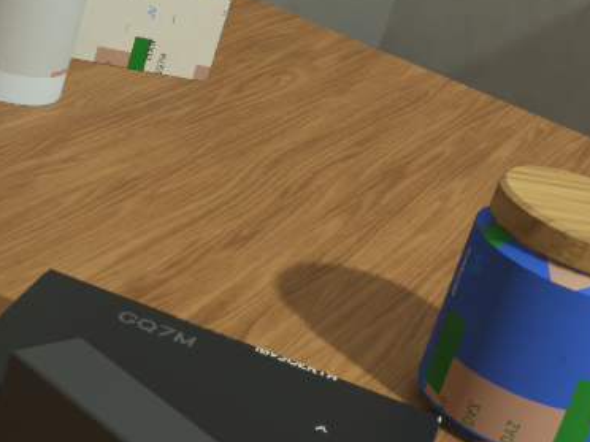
larger camera distance the box @ (276, 417) or the point at (432, 95) = point at (432, 95)
proximity winner the point at (173, 10) vs the jar @ (551, 317) = jar @ (551, 317)
viewer distance to the point at (72, 311) (cm) = 57.2
the point at (175, 344) depth from viewpoint (cm) = 57.2
distance from the jar @ (551, 317) to the box @ (276, 417) (cm) = 11.6
